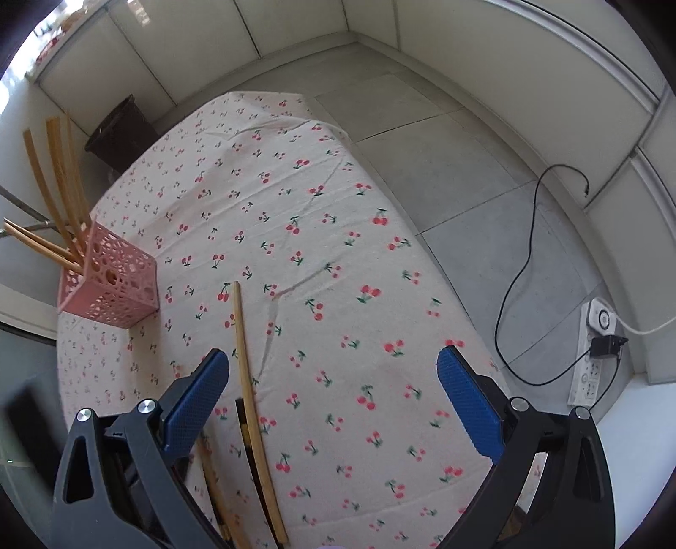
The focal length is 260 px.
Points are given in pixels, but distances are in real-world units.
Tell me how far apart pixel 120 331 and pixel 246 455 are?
0.715ft

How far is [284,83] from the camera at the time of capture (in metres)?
0.77

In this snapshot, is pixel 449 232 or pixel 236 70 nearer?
pixel 449 232

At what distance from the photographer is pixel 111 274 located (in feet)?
0.57

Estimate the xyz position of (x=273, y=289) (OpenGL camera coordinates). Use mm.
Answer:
(-48, -9, -208)

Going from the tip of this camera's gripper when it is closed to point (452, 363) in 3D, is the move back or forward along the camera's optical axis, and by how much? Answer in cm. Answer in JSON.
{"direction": "back", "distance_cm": 3.4}

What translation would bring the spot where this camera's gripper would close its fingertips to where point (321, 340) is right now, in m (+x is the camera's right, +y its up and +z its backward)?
(-0.010, -0.008, -0.059)

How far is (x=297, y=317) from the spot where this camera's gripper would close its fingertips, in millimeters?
74

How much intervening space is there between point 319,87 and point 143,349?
2.938ft

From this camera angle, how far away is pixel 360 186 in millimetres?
224

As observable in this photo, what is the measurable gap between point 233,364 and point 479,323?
1.307ft

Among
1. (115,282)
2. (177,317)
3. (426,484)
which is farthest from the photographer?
(177,317)

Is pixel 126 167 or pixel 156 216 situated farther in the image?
pixel 126 167

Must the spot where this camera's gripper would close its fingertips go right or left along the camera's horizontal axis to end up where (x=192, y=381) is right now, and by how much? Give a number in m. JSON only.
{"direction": "left", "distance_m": 0.052}

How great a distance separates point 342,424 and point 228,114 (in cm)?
41.0

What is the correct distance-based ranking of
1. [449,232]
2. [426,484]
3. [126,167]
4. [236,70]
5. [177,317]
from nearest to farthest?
[426,484]
[177,317]
[449,232]
[126,167]
[236,70]

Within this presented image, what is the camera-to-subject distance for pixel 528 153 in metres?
0.43

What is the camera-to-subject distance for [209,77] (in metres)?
0.73

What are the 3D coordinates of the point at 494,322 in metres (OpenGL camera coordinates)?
(0.288, -0.076, -0.397)

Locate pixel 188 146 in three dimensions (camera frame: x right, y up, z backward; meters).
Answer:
(-0.214, 0.195, -0.304)

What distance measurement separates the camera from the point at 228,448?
172 millimetres

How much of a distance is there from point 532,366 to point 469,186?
0.39 meters

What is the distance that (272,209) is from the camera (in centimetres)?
23.5

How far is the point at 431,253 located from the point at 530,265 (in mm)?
214

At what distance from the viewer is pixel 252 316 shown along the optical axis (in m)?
0.20

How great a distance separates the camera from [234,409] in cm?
18.2

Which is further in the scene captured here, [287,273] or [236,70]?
[236,70]
